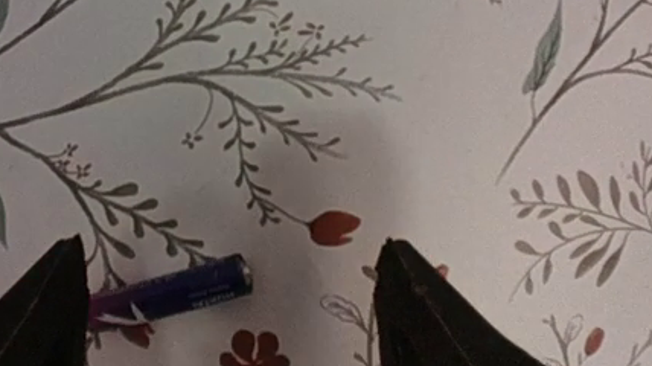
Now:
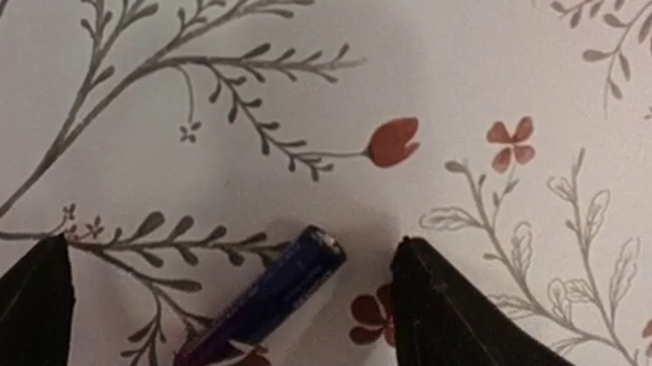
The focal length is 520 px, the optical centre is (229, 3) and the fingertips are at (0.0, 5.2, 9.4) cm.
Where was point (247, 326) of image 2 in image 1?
[152, 299]
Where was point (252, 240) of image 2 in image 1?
[191, 242]
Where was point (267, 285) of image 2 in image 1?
[182, 278]
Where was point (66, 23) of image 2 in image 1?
[145, 14]
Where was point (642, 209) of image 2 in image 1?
out of view
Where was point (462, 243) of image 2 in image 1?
[342, 334]
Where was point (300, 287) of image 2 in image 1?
[206, 293]
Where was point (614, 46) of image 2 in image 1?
[546, 250]
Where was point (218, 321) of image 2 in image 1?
[131, 286]
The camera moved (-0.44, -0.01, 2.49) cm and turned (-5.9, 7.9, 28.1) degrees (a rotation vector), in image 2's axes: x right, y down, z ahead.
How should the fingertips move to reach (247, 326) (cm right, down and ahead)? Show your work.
Match in image 1: (152, 299)
Lens distortion: large, but it mostly cancels out here
Corrected for the turn = (152, 299) rotated by (5.9, -7.9, -28.1) degrees = (218, 254)
Shift in y = 254 - 326 = -72 px
Pixels from centre = 254 - 3 = 251 px
Depth = (focal length · move down - pixels from centre · move ahead) / shift = (520 · (-0.01) - 251 · 2.49) / (-72) = (-5.2 - 624.99) / (-72) = -630.19 / (-72) = 8.8 cm
Right of the camera ≈ 0.3 cm
Down from the camera ≈ 6.2 cm
Offset = (right, down, depth) - fingertips = (0.3, 6.2, 8.8) - (0.0, 5.2, 9.4) = (0.3, 1.0, -0.6) cm
Between the fingers? yes
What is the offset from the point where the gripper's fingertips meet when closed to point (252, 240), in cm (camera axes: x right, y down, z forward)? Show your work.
Match in image 1: (191, 242)
Lens distortion: large, but it mostly cancels out here
Corrected for the turn = (191, 242) rotated by (5.9, -7.9, -28.1) degrees = (225, 190)
Shift in y = 190 - 240 = -50 px
Pixels from centre = 190 - 3 = 187 px
Depth = (focal length · move down - pixels from centre · move ahead) / shift = (520 · (-0.01) - 187 · 2.49) / (-50) = (-5.2 - 465.63) / (-50) = -470.83 / (-50) = 9.4 cm
Right of the camera ≈ 0.4 cm
Down from the camera ≈ 4.6 cm
Offset = (right, down, depth) - fingertips = (0.4, 4.6, 9.4) - (0.0, 5.2, 9.4) = (0.4, -0.6, 0.0) cm
Between the fingers? yes
